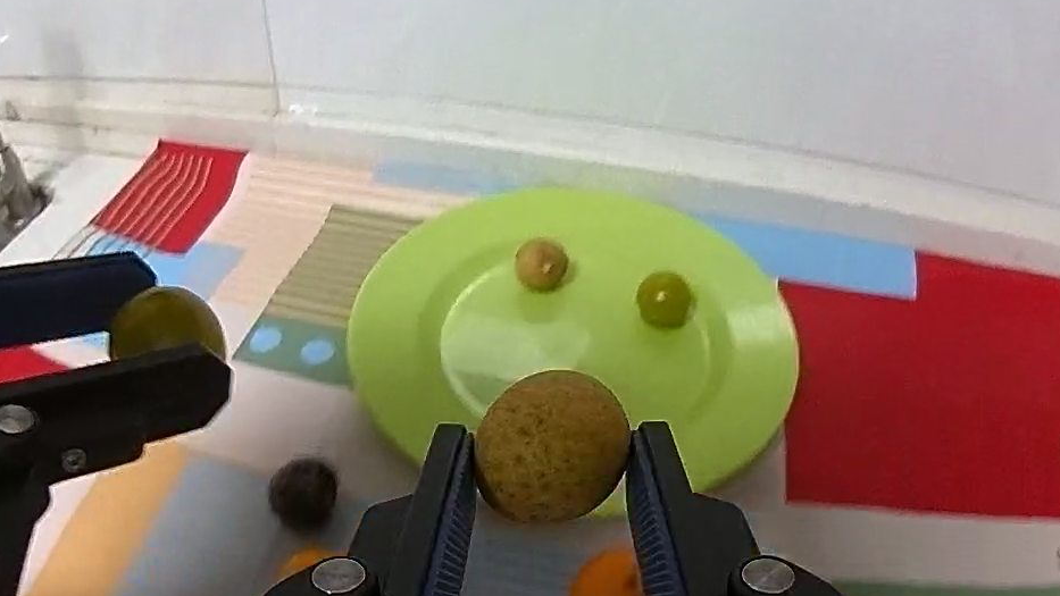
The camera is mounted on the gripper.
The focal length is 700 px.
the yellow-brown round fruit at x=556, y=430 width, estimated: 24 mm
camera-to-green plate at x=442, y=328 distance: 348 mm
